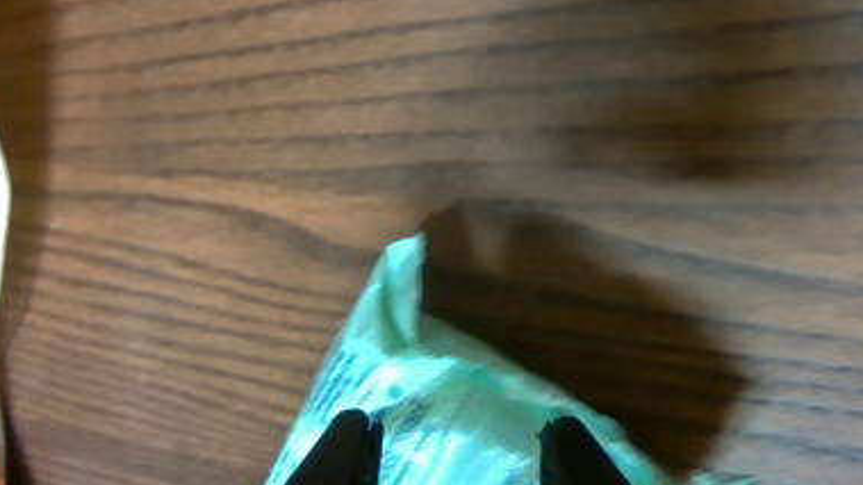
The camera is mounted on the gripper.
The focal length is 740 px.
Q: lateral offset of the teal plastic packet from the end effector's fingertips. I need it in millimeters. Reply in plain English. The lateral shift required before the jaws line up with the teal plastic packet is 4 millimeters to the left.
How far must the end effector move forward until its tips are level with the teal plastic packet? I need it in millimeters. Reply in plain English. Moving straight along its axis, the tool tip reaches the level of the teal plastic packet after 23 millimeters.
